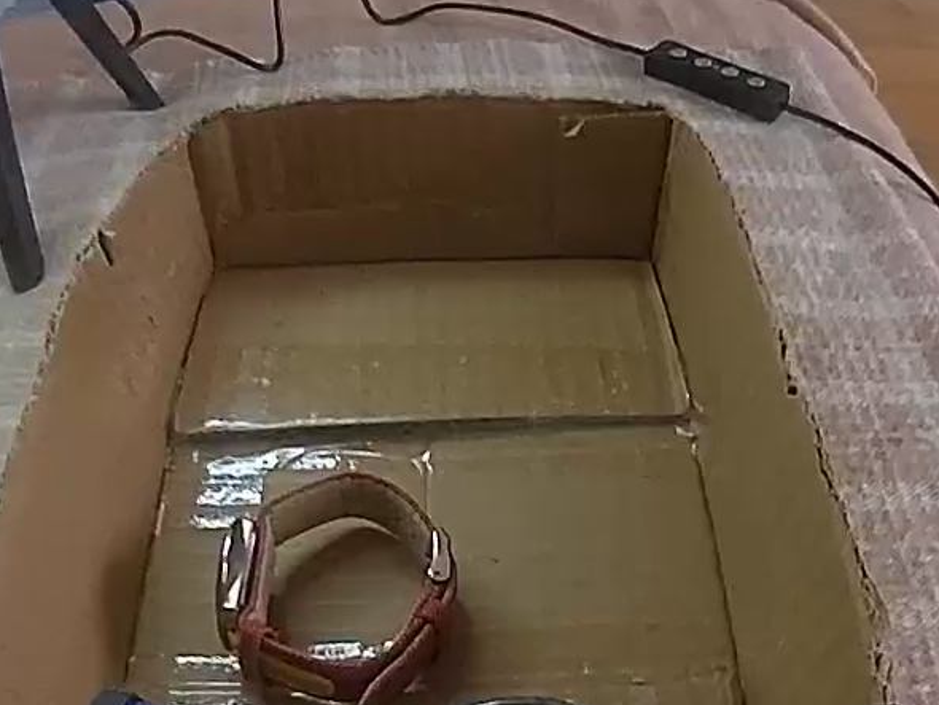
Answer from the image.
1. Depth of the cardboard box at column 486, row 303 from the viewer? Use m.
0.317 m
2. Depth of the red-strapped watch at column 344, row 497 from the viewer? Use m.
0.250 m
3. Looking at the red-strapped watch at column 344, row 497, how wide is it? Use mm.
56 mm
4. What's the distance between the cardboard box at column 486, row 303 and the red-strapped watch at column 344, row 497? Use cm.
9.6 cm
